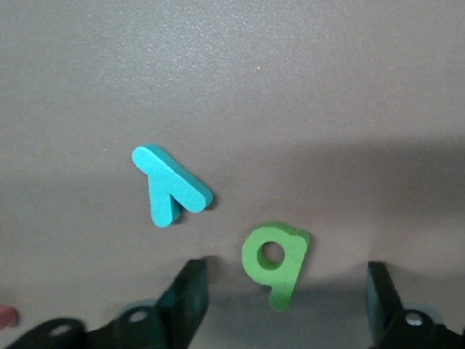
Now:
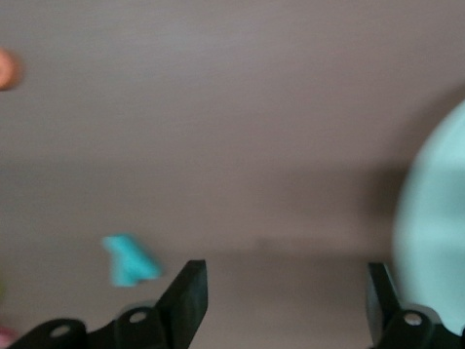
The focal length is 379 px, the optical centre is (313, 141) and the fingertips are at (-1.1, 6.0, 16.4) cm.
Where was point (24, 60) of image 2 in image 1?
out of view
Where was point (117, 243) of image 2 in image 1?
[151, 158]
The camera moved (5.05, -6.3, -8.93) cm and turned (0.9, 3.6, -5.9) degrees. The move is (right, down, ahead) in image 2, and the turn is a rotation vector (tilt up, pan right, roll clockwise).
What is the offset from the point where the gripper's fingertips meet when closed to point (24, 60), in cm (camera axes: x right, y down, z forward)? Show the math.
Match in image 1: out of view, so can't triangulate
Estimated depth ≈ 23.1 cm
Right of the camera ≈ -17.9 cm
Down from the camera ≈ -5.0 cm
From the fingertips = (right, down, depth) - fingertips = (-17.9, -5.0, 23.1) - (-1.1, 6.0, 16.4) = (-16.8, -11.0, 6.7) cm
Would the fingertips close on that exact spot? no
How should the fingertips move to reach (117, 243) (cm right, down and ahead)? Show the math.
Match in image 1: (151, 158)
Lens distortion: small
Corrected for the turn = (151, 158) rotated by (-0.9, -3.6, 5.9) degrees = (121, 146)
Shift in y = 146 - 243 = -97 px
Pixels from centre = 146 - 141 = 5 px
Depth = (focal length * move down - pixels from centre * move ahead) / shift = (379 * (-6.3) - 5 * (-8.93)) / (-97) = (-2387.7 - (-44.65)) / (-97) = -2343.05 / (-97) = 24.2 cm
Right of the camera ≈ -12.7 cm
Down from the camera ≈ 6.5 cm
From the fingertips = (right, down, depth) - fingertips = (-12.7, 6.5, 24.2) - (-1.1, 6.0, 16.4) = (-11.6, 0.5, 7.8) cm
Would the fingertips close on that exact spot? no
